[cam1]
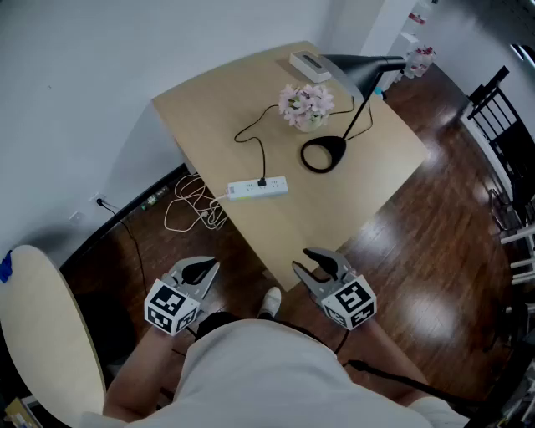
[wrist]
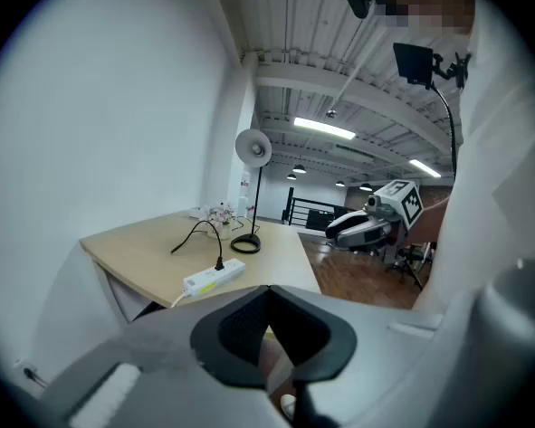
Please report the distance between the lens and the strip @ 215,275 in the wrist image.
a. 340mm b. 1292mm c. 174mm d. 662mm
a
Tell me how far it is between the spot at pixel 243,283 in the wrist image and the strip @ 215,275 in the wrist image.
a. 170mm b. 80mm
b
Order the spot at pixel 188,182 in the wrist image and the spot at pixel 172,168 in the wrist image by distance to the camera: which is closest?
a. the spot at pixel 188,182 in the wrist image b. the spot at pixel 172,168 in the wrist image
b
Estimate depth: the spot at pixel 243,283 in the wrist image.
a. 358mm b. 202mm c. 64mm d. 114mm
a
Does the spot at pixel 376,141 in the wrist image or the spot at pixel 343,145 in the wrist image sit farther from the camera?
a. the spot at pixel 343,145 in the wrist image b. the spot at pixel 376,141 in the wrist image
a
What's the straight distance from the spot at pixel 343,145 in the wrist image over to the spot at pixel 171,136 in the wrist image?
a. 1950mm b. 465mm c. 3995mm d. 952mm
c
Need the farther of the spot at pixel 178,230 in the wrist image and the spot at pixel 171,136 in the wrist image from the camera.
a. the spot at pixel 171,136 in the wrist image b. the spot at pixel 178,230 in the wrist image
a
